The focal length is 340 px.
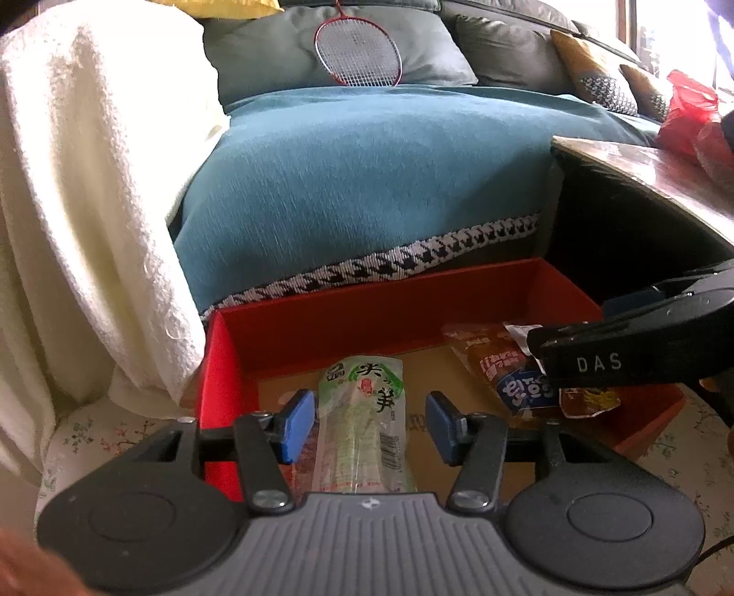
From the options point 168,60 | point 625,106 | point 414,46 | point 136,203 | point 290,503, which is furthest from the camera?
point 625,106

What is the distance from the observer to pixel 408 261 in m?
0.248

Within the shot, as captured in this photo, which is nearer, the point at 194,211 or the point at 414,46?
the point at 194,211

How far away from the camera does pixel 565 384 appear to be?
128 millimetres

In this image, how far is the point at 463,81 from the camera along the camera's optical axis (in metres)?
0.756

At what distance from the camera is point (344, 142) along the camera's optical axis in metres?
0.231

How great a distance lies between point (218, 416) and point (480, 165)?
0.907 ft

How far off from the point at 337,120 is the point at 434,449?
27.5 cm

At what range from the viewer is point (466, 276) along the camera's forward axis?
0.879 ft

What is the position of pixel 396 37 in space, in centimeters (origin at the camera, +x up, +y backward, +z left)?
(69.3, -62.7, -6.5)

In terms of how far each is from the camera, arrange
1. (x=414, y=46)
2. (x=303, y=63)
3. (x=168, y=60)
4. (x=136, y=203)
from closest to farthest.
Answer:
(x=136, y=203) < (x=168, y=60) < (x=303, y=63) < (x=414, y=46)

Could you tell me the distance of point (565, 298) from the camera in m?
0.253

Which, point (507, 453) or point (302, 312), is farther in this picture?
point (302, 312)

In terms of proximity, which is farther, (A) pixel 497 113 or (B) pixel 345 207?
(A) pixel 497 113

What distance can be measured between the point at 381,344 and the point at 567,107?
54.6cm

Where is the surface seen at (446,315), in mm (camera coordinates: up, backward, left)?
(3, -283, -64)

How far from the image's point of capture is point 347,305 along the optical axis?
0.835 ft

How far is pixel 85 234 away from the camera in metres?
0.147

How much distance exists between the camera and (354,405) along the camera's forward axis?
0.221 metres

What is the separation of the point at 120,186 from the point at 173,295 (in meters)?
0.071

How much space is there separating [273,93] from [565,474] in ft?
2.309

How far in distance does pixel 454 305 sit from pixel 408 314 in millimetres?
41

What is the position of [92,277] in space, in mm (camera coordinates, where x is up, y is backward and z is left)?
(25, -154, 166)
